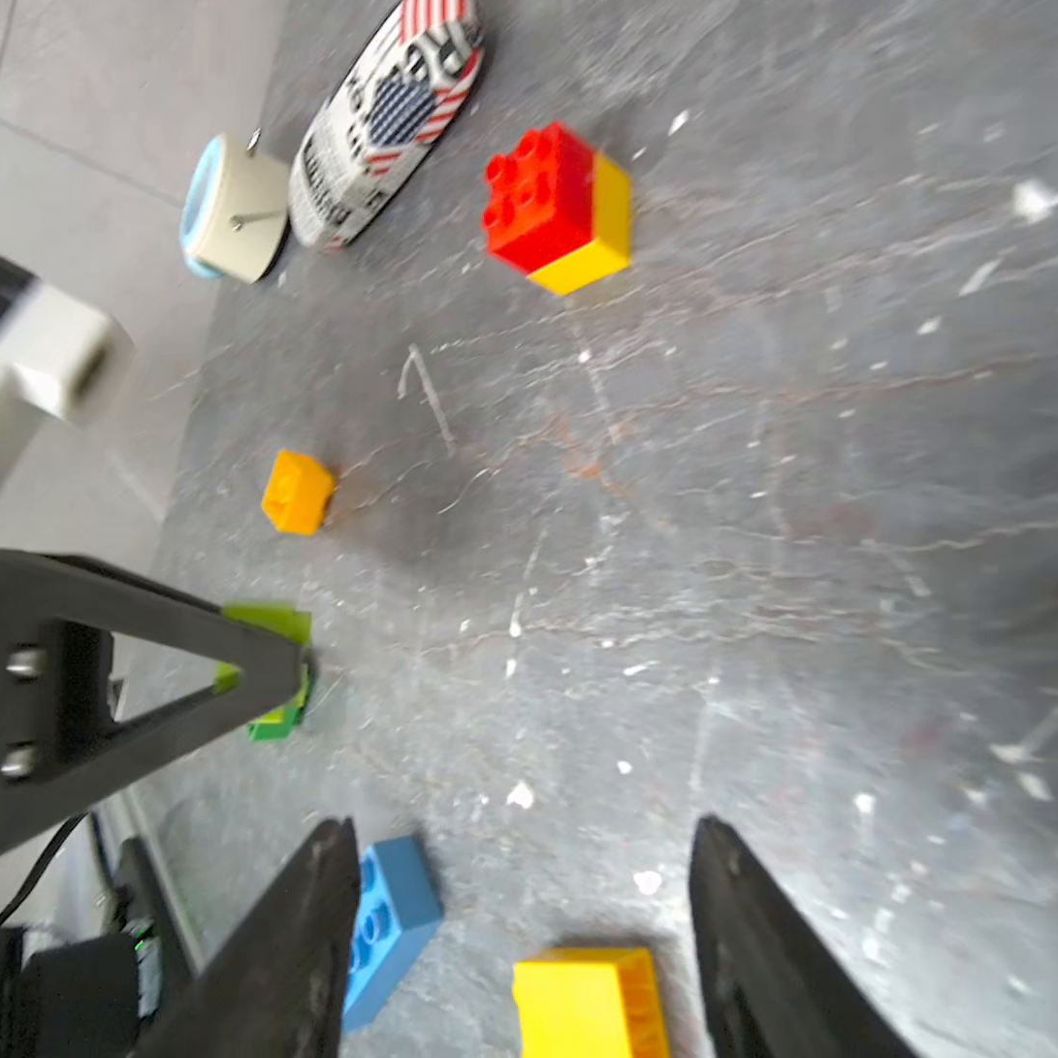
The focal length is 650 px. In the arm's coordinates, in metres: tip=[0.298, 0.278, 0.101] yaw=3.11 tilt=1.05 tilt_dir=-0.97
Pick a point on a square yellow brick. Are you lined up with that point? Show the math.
Square yellow brick: pixel (587, 995)
Where the gripper would land if it went straight down: (803, 797)
Error right in the picture ~ -0.058 m
Error up in the picture ~ -0.048 m
Picture right, in the arm's axes = (cos(yaw), sin(yaw)) = (cos(3.11), sin(3.11)) = (-1.000, 0.032)
Picture up, in the arm's axes = (-sin(yaw), cos(yaw)) = (-0.032, -1.000)
Move = error right * picture right + error up * picture up = -0.058 * (-1.000, 0.032) + (-0.048) * (-0.032, -1.000) = (0.060, 0.046) m
New position = tip + move = (0.298, 0.278) + (0.060, 0.046) = (0.358, 0.324) m
Length of the move = sqrt(0.060**2 + 0.046**2) = 0.076 m
Lined up (within 0.02 m)? 0.076 >= 0.02, so no
